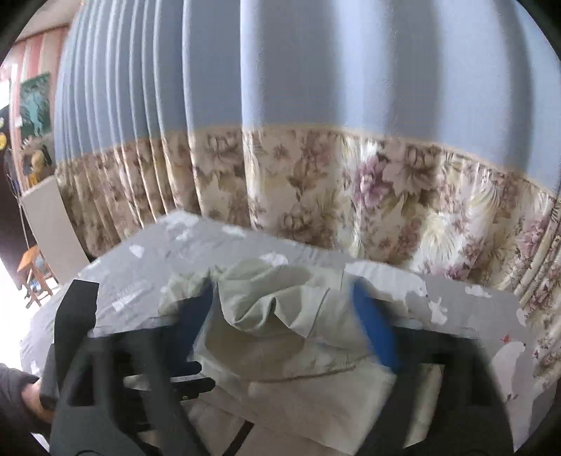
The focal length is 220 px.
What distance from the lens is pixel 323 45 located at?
13.07 inches

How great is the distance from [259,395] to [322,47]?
0.600 m

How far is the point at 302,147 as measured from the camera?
46.6 centimetres

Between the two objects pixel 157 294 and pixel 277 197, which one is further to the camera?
pixel 277 197

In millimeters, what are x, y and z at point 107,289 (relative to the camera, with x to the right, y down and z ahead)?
(-388, 145, 354)

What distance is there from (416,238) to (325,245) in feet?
0.868

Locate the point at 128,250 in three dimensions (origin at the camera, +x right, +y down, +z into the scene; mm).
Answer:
(-416, 70, 483)

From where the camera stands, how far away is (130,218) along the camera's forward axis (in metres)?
1.030

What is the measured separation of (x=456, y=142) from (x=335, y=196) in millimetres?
333

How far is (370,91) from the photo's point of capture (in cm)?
32.9

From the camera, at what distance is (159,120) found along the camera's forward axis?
1.743 feet

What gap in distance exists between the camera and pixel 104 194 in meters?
1.074

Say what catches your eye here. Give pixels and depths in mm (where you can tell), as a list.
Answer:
- blue curtain [315,70]: 366 mm
- floral band [315,182]

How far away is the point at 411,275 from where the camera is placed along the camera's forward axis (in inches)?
14.61

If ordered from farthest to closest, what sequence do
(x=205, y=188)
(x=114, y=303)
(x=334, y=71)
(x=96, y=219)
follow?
(x=96, y=219) → (x=205, y=188) → (x=334, y=71) → (x=114, y=303)

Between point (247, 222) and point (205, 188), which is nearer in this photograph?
point (205, 188)

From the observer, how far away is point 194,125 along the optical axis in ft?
1.648

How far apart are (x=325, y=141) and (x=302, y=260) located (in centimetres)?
28.1
